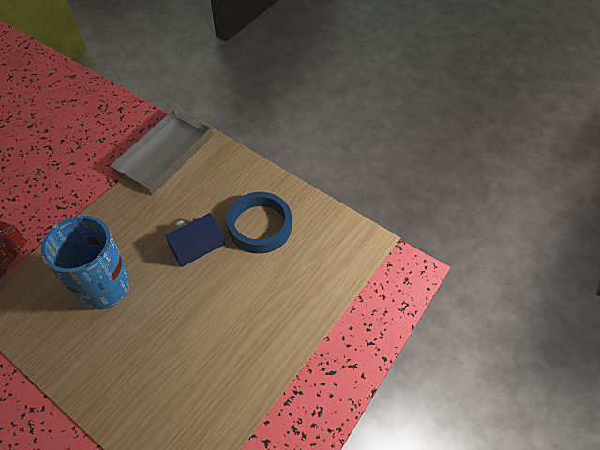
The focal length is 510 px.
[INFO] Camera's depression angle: 56 degrees
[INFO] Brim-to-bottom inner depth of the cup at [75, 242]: 11 centimetres
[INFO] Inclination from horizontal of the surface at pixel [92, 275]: 89 degrees
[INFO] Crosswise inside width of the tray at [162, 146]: 8 centimetres
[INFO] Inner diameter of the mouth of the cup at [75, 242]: 7 centimetres
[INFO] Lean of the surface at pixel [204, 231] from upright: 90 degrees
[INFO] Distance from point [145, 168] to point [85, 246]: 19 centimetres
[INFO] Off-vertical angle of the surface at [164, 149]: 90 degrees
